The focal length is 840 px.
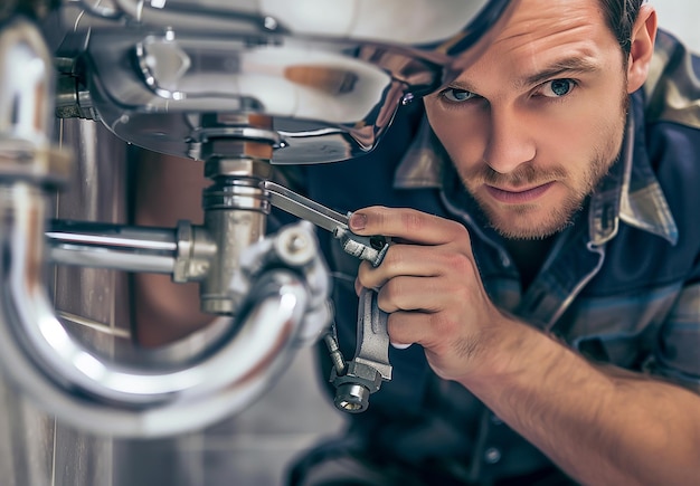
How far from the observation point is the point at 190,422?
1.07 feet

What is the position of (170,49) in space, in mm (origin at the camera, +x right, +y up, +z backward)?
(-75, 81, -351)

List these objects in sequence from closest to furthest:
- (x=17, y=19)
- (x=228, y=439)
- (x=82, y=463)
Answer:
(x=17, y=19) → (x=82, y=463) → (x=228, y=439)

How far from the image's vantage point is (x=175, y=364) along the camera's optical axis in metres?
0.34

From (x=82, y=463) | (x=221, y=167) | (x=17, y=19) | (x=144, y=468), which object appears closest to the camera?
(x=17, y=19)

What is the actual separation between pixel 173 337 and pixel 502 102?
452 millimetres

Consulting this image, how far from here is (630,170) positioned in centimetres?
84

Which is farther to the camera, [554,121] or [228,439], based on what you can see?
[228,439]

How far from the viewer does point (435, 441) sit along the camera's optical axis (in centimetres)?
101

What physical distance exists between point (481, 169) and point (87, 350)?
447 mm

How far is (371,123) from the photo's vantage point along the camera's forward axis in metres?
0.42

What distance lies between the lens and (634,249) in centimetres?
85

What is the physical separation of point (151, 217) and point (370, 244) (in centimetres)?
41

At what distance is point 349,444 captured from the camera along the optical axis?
3.56 ft

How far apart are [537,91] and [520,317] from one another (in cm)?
24

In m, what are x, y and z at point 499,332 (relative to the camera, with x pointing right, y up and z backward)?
(0.13, -0.08, -0.71)

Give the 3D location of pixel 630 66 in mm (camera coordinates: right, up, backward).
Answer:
(249, 157, -749)

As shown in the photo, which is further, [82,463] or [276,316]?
[82,463]

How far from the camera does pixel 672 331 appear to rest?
0.85 metres

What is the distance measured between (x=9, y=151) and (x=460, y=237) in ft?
1.24

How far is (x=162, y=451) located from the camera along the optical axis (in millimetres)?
1222

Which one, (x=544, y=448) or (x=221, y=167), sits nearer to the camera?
(x=221, y=167)

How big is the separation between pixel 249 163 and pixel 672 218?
0.57m
